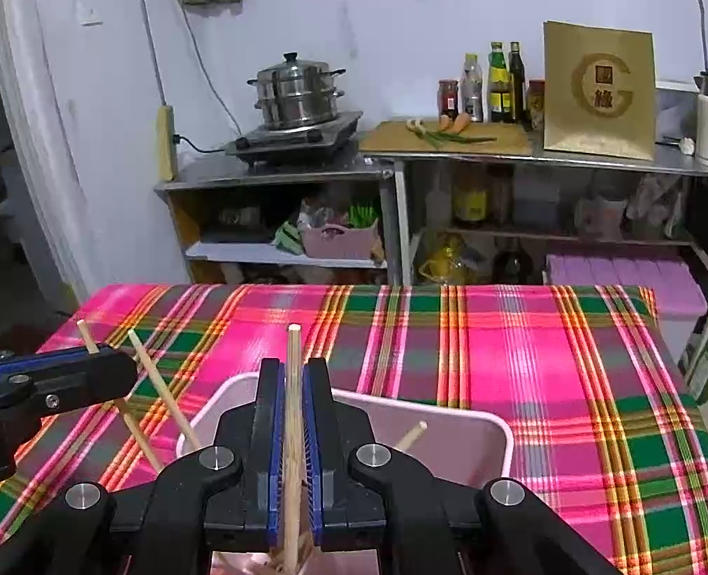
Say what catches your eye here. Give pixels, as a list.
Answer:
- chopsticks (293,425)

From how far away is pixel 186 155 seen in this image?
1.281m

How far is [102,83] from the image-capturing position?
0.926m

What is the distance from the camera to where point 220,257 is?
1.321 meters

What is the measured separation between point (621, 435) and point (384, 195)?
2.778 ft

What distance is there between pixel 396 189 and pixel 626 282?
0.746 m

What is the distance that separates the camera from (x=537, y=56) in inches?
44.93

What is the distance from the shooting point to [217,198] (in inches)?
52.96

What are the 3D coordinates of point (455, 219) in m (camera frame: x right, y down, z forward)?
(0.335, -0.219, 1.371)

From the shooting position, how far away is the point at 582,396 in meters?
0.343

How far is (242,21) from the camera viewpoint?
1.305 meters

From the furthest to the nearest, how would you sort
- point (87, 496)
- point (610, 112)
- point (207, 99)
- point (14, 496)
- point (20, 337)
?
point (20, 337)
point (207, 99)
point (610, 112)
point (14, 496)
point (87, 496)

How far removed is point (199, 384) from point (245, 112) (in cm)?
135.2

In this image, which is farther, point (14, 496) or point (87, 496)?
point (14, 496)

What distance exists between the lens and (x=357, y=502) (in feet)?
0.249

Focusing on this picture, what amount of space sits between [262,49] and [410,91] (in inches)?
21.87

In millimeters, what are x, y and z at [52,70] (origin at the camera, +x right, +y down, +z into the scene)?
(-734, -543, 776)

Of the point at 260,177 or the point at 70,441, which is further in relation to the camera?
the point at 260,177
